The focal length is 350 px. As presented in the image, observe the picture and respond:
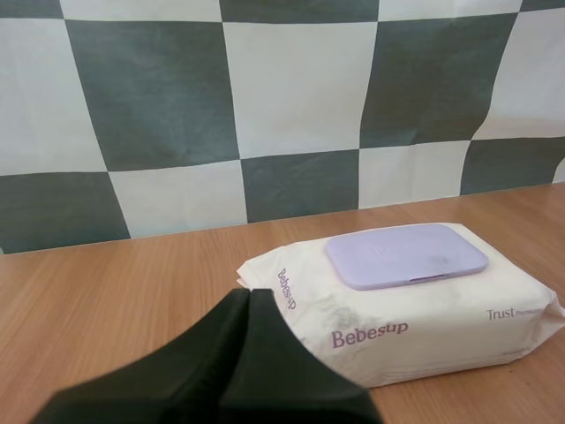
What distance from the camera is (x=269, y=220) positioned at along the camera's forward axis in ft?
1.515

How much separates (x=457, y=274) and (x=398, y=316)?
5.7cm

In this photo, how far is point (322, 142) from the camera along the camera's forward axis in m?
0.434

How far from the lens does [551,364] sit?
0.838 ft

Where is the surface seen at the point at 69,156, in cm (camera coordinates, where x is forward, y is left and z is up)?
(38.7, 25.0, 6.2)

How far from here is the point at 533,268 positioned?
0.352 m

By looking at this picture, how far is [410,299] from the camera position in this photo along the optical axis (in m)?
0.222

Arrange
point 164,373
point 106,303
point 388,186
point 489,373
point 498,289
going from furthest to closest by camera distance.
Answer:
point 388,186 → point 106,303 → point 489,373 → point 498,289 → point 164,373

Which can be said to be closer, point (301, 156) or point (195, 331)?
point (195, 331)

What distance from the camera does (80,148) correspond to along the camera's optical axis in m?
0.385

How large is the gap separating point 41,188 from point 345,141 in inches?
14.59

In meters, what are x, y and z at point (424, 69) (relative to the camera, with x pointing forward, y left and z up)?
(0.379, -0.151, 0.158)

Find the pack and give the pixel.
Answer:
(415, 309)

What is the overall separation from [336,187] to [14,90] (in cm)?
37.5

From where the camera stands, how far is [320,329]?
0.210m

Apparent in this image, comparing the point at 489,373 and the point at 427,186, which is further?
the point at 427,186

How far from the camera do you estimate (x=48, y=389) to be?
25.7 cm

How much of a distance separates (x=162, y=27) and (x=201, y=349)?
35.8 centimetres
